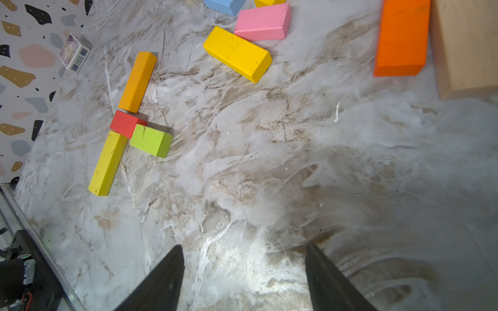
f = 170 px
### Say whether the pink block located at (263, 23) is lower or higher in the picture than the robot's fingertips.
The pink block located at (263, 23) is higher in the picture.

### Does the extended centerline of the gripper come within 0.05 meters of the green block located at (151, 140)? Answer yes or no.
No

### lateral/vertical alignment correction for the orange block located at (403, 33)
Jog 0.120 meters to the right and 0.106 meters up.

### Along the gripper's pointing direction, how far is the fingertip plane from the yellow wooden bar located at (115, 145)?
Close to 0.172 meters.

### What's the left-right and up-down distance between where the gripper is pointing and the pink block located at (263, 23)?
Needs 0.018 meters to the right and 0.122 meters up to point at the pink block located at (263, 23).

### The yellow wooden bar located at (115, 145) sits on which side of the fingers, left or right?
Left.

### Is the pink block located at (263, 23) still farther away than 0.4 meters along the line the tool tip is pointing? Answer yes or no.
No

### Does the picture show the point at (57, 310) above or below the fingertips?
In the picture, the point at (57, 310) is below the fingertips.

